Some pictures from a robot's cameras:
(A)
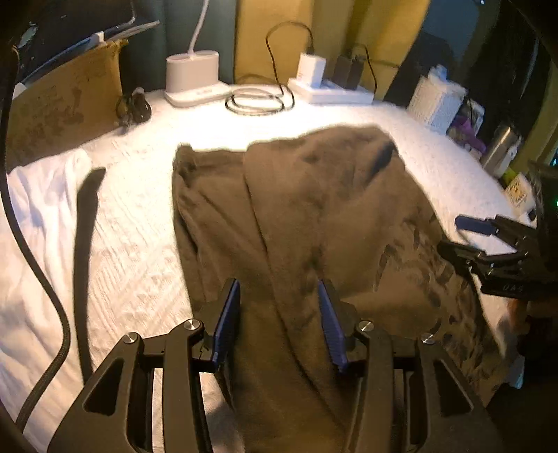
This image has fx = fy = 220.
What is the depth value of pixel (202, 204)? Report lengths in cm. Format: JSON {"result_cm": 15.1}
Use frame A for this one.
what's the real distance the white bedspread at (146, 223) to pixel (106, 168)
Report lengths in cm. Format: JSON {"result_cm": 10.8}
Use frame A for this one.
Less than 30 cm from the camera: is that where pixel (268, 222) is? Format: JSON {"result": true}
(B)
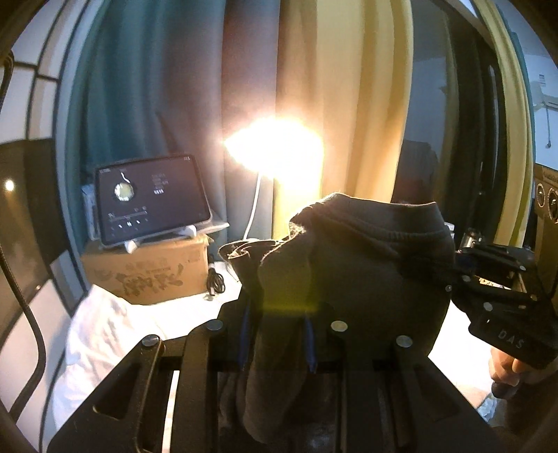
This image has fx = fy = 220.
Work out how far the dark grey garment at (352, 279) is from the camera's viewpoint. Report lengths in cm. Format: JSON {"result_cm": 11.6}
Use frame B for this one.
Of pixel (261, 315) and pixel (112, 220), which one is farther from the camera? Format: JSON {"result": "pixel (112, 220)"}
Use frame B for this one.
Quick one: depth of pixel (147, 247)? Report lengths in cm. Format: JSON {"result_cm": 35.0}
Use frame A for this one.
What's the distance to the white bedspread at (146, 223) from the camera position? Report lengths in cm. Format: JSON {"result_cm": 15.1}
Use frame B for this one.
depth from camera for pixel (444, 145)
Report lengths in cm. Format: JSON {"result_cm": 86.8}
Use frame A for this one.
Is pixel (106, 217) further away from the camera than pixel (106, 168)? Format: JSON {"result": false}
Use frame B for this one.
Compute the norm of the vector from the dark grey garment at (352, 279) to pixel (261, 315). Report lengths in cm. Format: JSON {"result_cm": 5.7}
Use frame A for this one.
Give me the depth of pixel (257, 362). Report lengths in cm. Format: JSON {"result_cm": 10.0}
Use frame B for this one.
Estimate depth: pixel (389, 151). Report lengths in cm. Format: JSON {"result_cm": 49.1}
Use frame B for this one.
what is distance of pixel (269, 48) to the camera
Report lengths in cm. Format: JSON {"result_cm": 32.5}
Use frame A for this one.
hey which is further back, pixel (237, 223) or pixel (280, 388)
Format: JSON {"result": "pixel (237, 223)"}
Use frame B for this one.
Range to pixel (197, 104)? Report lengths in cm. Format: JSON {"result_cm": 37.8}
